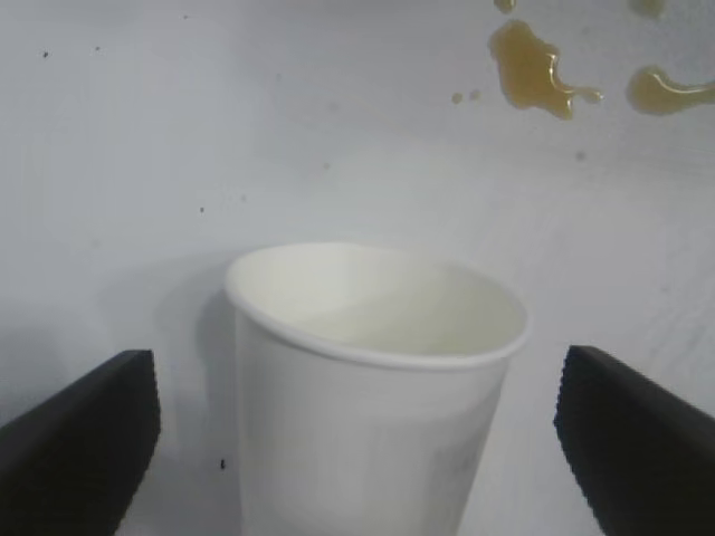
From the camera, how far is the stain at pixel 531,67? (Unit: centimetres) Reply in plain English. The distance between the lens and the stain at pixel 531,67 is 15.5 cm.
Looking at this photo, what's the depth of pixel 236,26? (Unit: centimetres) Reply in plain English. Pixel 236,26 lies at roughly 15.8 cm from the camera.
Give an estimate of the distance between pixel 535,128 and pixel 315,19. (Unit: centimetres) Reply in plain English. Between pixel 535,128 and pixel 315,19, the distance is 6.6 cm.
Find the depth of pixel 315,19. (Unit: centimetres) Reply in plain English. From the lens, pixel 315,19 is about 15.6 cm away.
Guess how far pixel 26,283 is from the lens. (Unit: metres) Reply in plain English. From the lens, pixel 26,283 is about 0.168 m away.
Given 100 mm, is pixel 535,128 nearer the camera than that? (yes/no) No.
